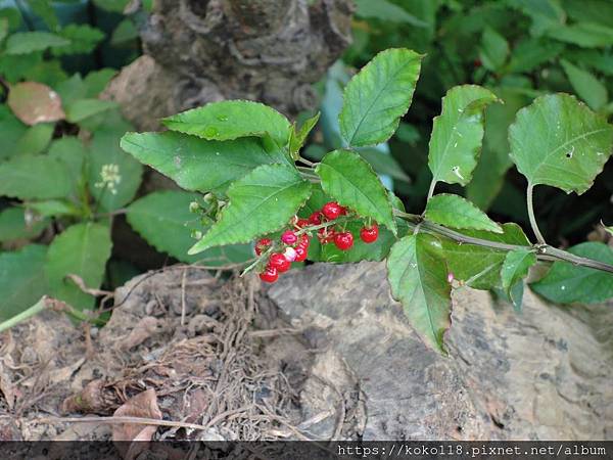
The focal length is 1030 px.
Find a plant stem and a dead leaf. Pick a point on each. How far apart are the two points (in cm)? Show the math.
Plant stem: pixel (532, 215), depth ≈ 46.2 cm
Dead leaf: pixel (35, 103), depth ≈ 69.3 cm
Gap in the image plane ≈ 29.4 cm
Depth gap = 69.3 − 46.2 = 23.1 cm
Total distance = √(gap in the image plane² + depth gap²) = √(29.4² + 23.1²) = 37.4 cm
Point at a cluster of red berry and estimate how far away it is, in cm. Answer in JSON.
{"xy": [303, 239], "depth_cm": 44.7}
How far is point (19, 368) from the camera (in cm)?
52.1
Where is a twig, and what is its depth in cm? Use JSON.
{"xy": [121, 421], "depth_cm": 47.8}
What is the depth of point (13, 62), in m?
0.715
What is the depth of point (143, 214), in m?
0.647
